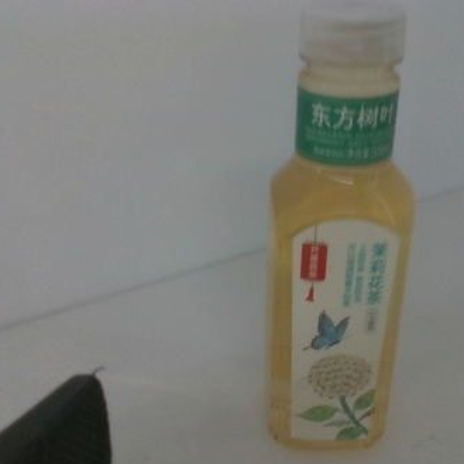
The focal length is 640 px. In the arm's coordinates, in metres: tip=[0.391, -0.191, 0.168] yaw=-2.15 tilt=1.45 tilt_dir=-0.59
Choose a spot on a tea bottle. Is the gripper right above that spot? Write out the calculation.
Tea bottle: pixel (337, 246)
Where the gripper would land: below the picture
Gap right in the picture ≈ 0.024 m
Gap up in the picture ≈ 0.135 m
Picture right, in the arm's axes = (cos(yaw), sin(yaw)) = (cos(-2.15), sin(-2.15)) = (-0.547, -0.837)
Picture up, in the arm's axes = (-sin(yaw), cos(yaw)) = (0.837, -0.547)
Move = gap right × picture right + gap up × picture up = 0.024 × (-0.547, -0.837) + 0.135 × (0.837, -0.547) = (0.100, -0.094) m
New position = tip + move = (0.391, -0.191) + (0.100, -0.094) = (0.491, -0.285) m
Distance to move = √(0.100² + (-0.094)²) = 0.137 m
Lined up (within 0.02 m)? 0.137 ≥ 0.02, so no
